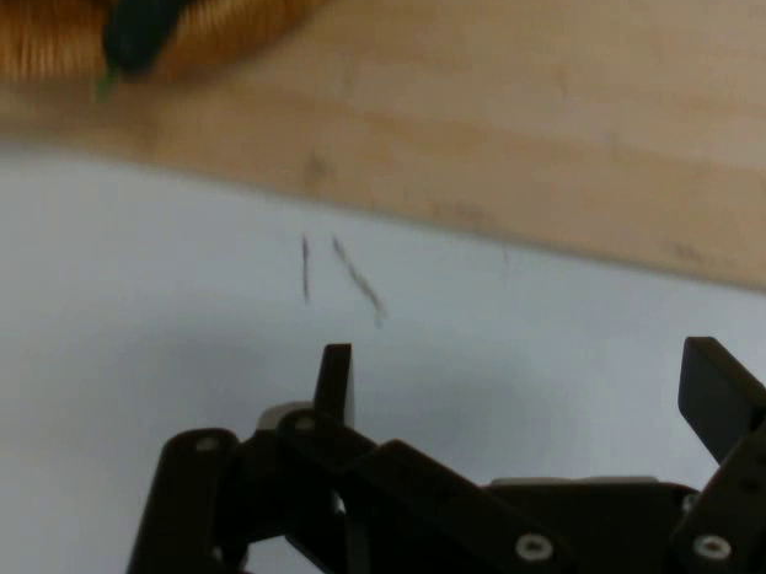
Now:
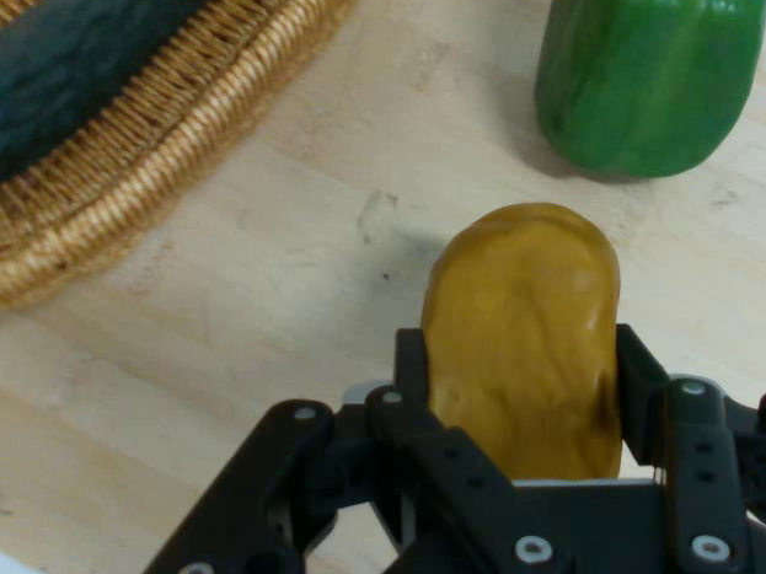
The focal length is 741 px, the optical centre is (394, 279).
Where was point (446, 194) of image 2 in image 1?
out of view
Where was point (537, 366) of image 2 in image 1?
out of view
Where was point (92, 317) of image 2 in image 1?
[344, 33]
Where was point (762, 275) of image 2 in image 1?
out of view
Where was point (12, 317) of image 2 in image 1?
[289, 50]
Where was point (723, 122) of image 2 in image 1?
out of view
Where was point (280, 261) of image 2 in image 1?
out of view
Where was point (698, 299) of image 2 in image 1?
out of view
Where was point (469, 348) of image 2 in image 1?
out of view
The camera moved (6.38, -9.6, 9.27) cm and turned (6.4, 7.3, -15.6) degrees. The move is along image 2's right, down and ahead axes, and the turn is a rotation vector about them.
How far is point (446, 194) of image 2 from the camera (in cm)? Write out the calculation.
Same point in image 1: out of view, so can't triangulate
Depth by eye ≈ 27.7 cm
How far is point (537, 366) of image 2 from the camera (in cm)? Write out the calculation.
Same point in image 1: out of view, so can't triangulate
Depth by eye ≈ 17.2 cm
